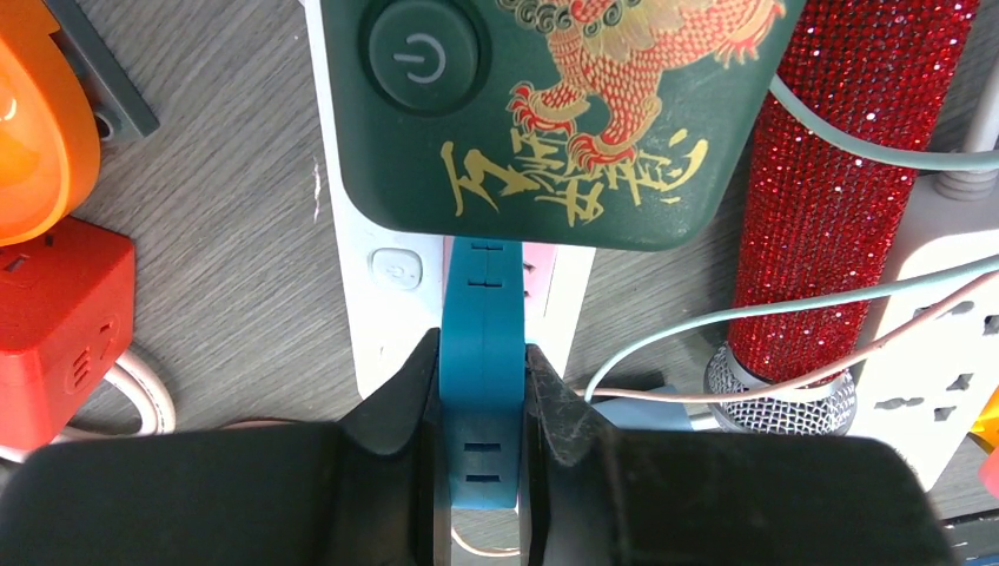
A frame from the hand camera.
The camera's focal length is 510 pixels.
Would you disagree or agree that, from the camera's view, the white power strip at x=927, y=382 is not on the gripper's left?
Agree
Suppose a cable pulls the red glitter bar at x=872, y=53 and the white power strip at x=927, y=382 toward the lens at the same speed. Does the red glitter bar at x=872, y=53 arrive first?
Yes
